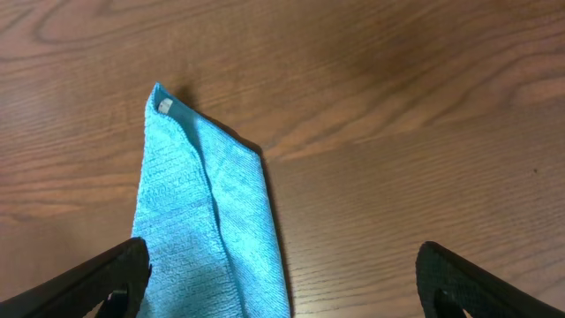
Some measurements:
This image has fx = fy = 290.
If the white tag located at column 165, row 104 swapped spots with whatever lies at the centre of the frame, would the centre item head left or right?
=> Left
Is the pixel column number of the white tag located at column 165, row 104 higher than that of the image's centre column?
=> No
